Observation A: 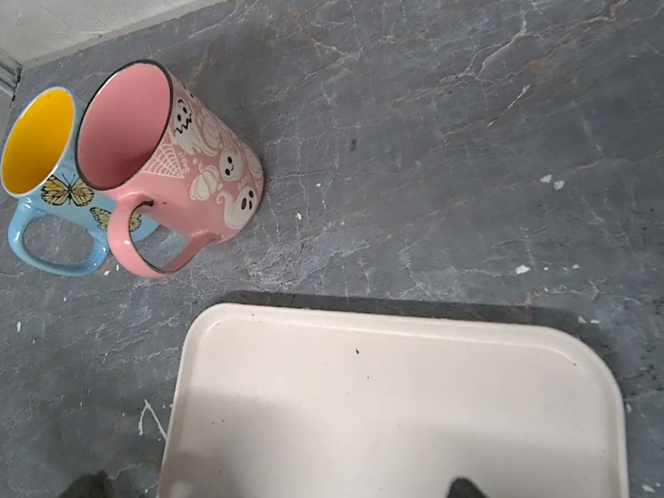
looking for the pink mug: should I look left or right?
left
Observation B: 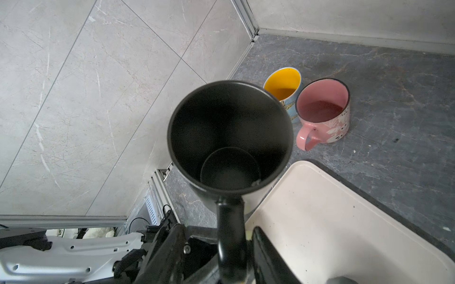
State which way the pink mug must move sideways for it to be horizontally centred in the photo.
left
